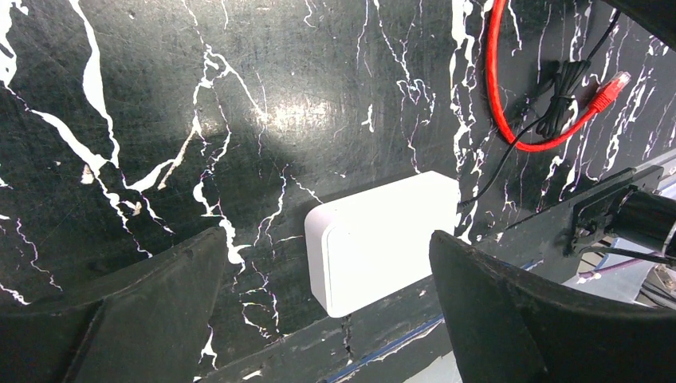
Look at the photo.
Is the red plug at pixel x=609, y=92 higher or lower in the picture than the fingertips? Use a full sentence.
The red plug at pixel x=609, y=92 is higher in the picture.
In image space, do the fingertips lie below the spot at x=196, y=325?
No.
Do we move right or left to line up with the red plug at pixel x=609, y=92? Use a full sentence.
With the gripper as reference, the red plug at pixel x=609, y=92 sits to the right.
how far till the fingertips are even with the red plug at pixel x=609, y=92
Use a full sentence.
The fingertips would draw level with the red plug at pixel x=609, y=92 after a forward move of 18.5 cm.
